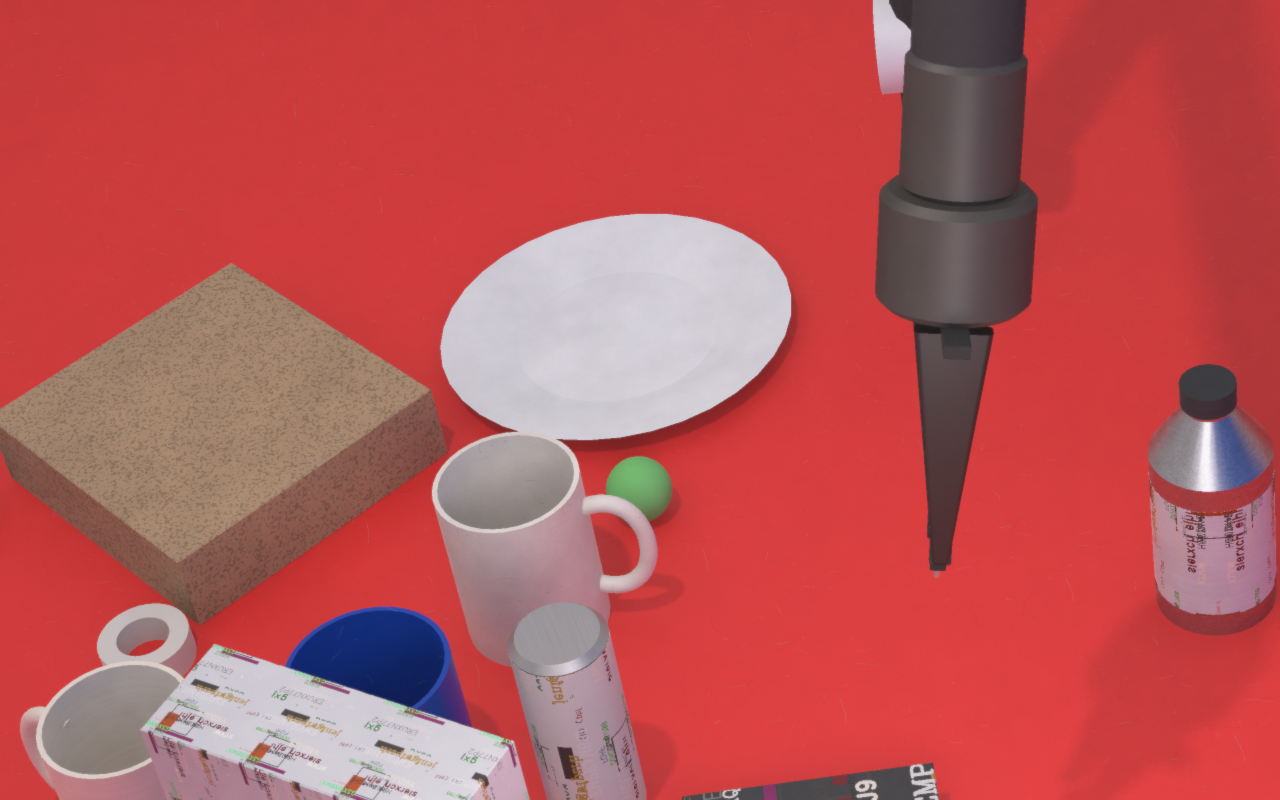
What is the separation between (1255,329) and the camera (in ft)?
5.817

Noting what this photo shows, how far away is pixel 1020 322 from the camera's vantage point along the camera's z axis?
5.950ft

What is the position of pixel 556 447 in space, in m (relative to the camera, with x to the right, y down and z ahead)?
(-0.047, 0.027, 1.630)

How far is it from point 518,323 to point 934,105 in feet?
2.315

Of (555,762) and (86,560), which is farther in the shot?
(86,560)

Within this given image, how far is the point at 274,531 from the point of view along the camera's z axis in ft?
5.669

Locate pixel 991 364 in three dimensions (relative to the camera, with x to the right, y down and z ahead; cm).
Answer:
(21.9, -2.2, 178.7)

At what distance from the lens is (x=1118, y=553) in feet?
5.392

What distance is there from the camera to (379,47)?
217.9 centimetres

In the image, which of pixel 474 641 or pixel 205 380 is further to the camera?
pixel 205 380

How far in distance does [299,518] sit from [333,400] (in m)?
0.083

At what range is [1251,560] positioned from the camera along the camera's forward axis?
155.1cm

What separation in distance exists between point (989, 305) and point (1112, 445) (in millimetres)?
498

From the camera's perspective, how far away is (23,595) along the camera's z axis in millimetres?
1765

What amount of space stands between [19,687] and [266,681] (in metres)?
0.411

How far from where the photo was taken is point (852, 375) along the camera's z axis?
70.87 inches

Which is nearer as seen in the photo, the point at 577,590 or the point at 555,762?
the point at 555,762
